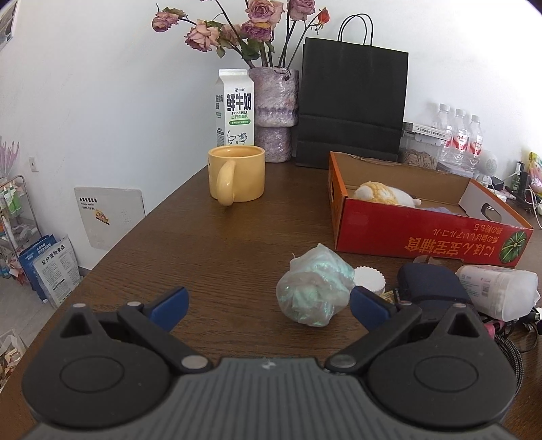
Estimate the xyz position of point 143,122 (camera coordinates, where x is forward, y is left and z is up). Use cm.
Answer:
(72.6, 42.4, 34.9)

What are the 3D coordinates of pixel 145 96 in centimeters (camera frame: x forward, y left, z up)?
(68.1, 40.8, 42.6)

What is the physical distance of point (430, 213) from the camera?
0.245 m

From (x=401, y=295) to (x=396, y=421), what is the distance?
0.189 metres

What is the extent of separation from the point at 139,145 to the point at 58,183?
61.0 cm

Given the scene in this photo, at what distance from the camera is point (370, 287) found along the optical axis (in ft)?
0.719

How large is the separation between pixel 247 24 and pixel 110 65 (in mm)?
599

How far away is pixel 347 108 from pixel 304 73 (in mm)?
129

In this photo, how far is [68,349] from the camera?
0.050 meters

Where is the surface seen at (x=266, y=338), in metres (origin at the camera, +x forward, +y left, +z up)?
(0.190, 0.002, -0.091)

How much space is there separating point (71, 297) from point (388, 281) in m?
0.347

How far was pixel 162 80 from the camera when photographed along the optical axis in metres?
0.650

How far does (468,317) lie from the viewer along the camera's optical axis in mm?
69

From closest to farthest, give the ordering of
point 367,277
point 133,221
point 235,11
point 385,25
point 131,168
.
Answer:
point 367,277 → point 385,25 → point 235,11 → point 131,168 → point 133,221

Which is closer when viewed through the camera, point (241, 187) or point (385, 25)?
point (241, 187)

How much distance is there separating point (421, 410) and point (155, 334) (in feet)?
0.253

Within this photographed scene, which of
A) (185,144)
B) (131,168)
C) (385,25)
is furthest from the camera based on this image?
(131,168)

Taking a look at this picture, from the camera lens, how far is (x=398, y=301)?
7.99 inches

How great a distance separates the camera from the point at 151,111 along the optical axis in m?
0.704

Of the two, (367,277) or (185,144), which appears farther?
(185,144)

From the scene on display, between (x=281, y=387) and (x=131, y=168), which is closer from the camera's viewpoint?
(x=281, y=387)

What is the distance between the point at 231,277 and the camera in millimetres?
254

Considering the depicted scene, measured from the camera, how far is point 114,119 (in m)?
0.732
